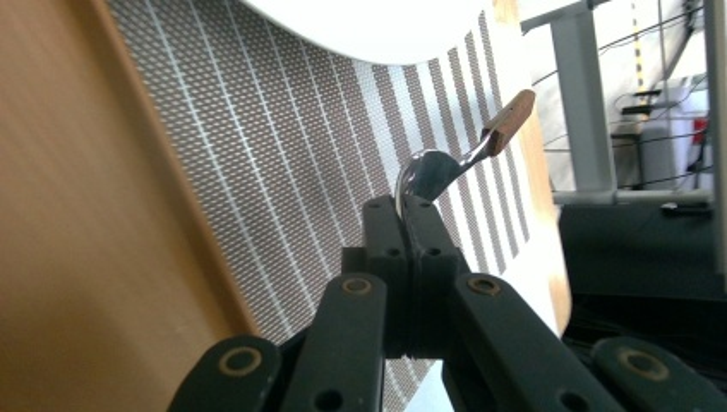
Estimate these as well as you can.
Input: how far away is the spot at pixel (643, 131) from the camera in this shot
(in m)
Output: About 3.432 meters
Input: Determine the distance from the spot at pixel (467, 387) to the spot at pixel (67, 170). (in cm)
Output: About 10.2 centimeters
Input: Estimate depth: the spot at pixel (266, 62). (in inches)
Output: About 5.0 inches
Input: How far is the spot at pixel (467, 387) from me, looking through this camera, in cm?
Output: About 7.0 centimeters
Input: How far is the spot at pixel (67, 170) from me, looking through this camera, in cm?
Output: About 8.9 centimeters
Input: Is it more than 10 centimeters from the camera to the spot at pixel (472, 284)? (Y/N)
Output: N
